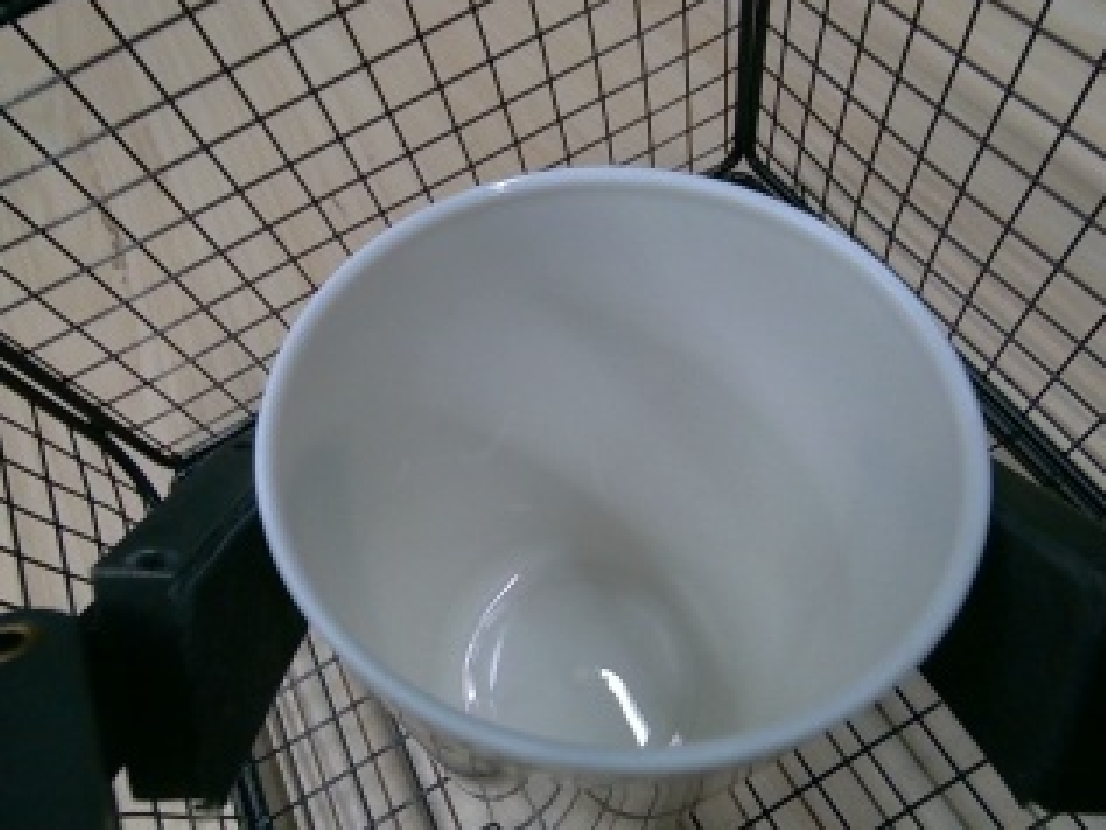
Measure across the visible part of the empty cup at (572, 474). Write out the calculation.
Actual span ~ 6.3 cm
Endpoints: (257, 474), (988, 474)
Apparent span = 988 - 257 = 731 px
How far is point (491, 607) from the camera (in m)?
0.139
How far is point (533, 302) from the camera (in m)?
0.091
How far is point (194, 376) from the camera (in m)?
0.248
